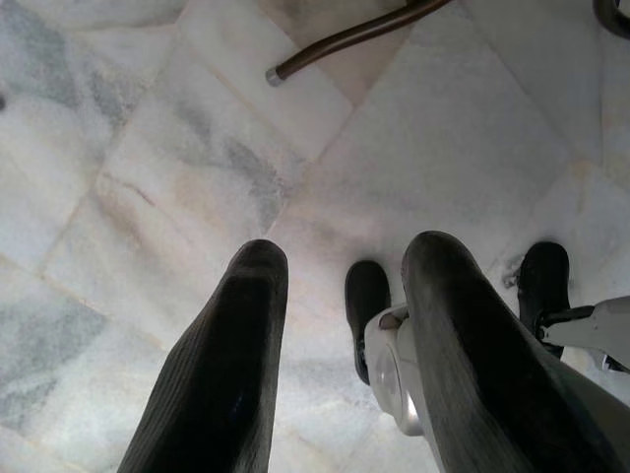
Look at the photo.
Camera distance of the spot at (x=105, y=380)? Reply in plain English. Relative to the camera, the spot at (x=105, y=380) sits at a depth of 0.662 meters.
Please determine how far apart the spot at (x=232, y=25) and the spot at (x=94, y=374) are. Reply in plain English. From the spot at (x=232, y=25) to the spot at (x=94, y=374) it is 0.609 meters.
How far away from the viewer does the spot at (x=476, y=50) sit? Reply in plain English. The spot at (x=476, y=50) lies at roughly 0.631 meters from the camera.
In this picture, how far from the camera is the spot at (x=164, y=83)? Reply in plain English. The camera is separated from the spot at (x=164, y=83) by 0.643 meters.
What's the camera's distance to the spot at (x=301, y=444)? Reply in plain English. From the viewpoint of this photo, the spot at (x=301, y=444) is 0.662 meters away.
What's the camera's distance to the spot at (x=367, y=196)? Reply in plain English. The distance from the camera to the spot at (x=367, y=196) is 0.643 meters.
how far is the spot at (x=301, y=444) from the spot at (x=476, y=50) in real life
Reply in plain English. Between the spot at (x=476, y=50) and the spot at (x=301, y=444), the distance is 0.691 meters.
